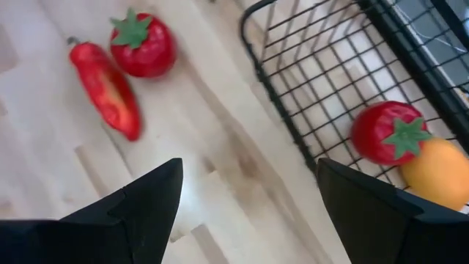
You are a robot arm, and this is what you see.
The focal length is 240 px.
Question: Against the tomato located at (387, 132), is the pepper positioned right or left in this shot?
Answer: Left

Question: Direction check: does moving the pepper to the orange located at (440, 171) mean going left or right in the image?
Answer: Right

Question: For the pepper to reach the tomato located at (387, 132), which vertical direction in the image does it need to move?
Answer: Down

